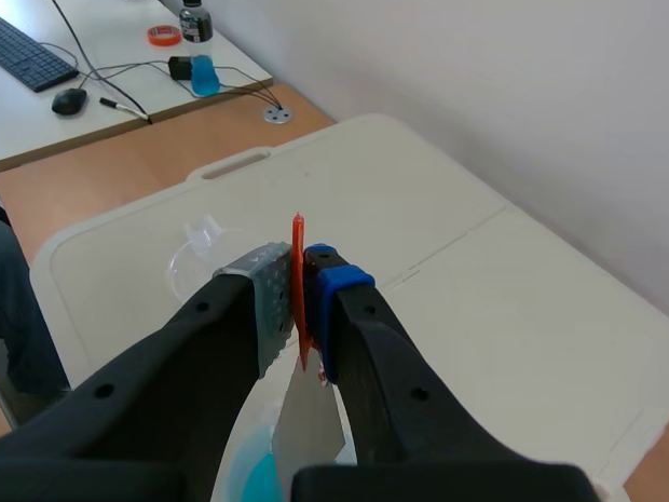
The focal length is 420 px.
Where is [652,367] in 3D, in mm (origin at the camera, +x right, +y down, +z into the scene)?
(334, 123, 434)

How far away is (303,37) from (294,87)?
154mm

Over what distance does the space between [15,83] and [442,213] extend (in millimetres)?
1102

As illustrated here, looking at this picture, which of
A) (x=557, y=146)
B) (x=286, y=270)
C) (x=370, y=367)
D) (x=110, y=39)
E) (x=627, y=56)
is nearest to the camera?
(x=370, y=367)

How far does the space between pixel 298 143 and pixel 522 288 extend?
1.204 feet

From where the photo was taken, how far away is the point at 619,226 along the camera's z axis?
605 millimetres

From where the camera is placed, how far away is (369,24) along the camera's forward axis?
81.0 centimetres

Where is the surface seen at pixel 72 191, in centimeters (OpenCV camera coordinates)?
(-51.8, -11.8, 83.3)

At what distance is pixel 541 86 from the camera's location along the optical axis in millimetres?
605

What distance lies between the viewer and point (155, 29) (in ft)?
4.086

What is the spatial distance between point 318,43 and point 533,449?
0.899m

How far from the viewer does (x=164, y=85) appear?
42.12 inches

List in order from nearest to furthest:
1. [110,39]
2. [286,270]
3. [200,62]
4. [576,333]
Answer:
[286,270], [576,333], [200,62], [110,39]

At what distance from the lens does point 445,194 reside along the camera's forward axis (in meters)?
0.577

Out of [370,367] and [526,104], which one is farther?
[526,104]

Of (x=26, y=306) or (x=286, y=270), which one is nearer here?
(x=286, y=270)

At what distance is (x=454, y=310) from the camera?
464mm

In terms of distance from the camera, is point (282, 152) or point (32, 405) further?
point (32, 405)

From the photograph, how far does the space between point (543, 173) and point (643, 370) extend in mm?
340

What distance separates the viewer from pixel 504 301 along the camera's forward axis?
47.4 centimetres

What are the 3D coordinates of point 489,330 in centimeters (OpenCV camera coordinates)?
(16.6, 8.6, 45.0)

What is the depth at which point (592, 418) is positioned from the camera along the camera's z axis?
397 mm

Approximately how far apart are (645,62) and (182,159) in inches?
32.19
